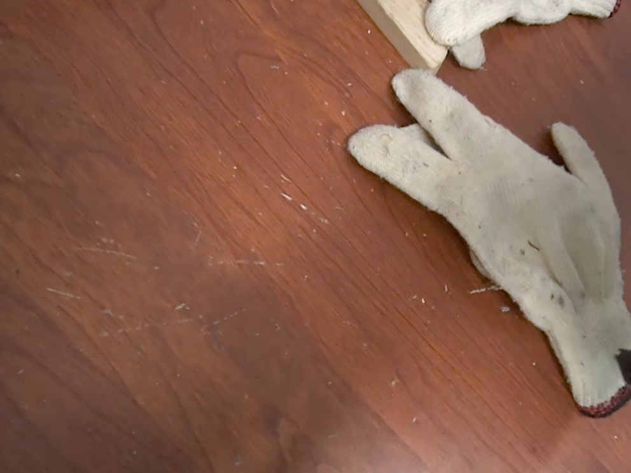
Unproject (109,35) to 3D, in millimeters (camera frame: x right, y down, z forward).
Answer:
(-82, -77, 224)

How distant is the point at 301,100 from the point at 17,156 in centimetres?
11.3

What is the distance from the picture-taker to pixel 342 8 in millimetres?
258

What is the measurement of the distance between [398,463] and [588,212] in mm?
170

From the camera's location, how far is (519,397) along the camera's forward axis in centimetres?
19.3

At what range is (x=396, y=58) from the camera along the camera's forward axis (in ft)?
0.832

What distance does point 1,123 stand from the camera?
7.93 inches

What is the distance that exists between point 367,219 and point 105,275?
4.26 inches

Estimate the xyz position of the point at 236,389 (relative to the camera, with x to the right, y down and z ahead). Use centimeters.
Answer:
(-3.0, 5.7, 17.6)

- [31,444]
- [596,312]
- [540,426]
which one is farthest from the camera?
[596,312]

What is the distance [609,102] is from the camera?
286 mm

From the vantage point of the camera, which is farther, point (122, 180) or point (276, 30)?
point (276, 30)

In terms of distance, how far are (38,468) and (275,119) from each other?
0.516 feet

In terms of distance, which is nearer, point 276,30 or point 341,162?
point 341,162

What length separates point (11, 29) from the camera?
21.7 cm

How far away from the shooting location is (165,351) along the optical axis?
7.01 inches

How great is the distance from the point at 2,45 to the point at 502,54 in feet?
0.816

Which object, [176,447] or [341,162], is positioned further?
[341,162]

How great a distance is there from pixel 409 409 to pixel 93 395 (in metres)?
0.120

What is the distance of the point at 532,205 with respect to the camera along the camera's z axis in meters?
0.221

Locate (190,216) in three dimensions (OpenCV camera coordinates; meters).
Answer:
(-0.048, -0.006, 0.200)

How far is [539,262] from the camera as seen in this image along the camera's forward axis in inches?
8.55

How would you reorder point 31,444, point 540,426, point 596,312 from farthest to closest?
point 596,312 > point 540,426 > point 31,444
